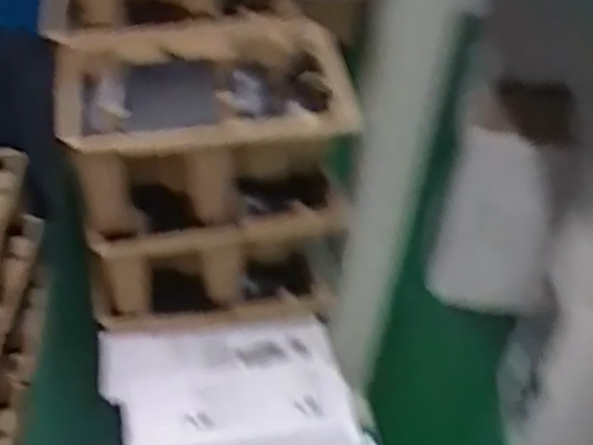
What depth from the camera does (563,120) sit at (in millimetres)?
762

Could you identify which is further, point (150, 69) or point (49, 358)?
point (49, 358)

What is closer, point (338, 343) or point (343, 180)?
point (343, 180)

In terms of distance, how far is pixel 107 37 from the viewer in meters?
0.660

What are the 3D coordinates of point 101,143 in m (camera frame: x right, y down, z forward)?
(-0.149, -0.060, 0.554)

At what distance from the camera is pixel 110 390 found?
65.7 centimetres

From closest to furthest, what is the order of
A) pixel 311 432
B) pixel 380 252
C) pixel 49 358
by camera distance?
pixel 311 432
pixel 380 252
pixel 49 358

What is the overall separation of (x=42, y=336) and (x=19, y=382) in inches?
5.06

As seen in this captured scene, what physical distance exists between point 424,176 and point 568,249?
0.215 meters

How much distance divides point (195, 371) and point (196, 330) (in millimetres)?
60

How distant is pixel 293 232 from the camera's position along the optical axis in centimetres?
65.8

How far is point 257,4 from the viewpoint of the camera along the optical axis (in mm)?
712

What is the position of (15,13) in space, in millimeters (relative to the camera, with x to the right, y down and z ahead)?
(-499, -374, 1280)

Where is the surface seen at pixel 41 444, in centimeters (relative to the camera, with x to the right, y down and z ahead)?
(-40.3, 35.2, 112.7)

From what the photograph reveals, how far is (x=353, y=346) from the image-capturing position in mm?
727

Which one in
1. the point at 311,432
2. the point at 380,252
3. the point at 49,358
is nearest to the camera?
the point at 311,432

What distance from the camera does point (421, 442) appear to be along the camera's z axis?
81.2cm

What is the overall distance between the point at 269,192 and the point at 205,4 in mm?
187

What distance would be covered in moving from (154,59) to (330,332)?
302 mm

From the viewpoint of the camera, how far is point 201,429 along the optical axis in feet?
2.014

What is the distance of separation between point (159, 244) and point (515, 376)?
0.361m

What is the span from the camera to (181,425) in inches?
24.43
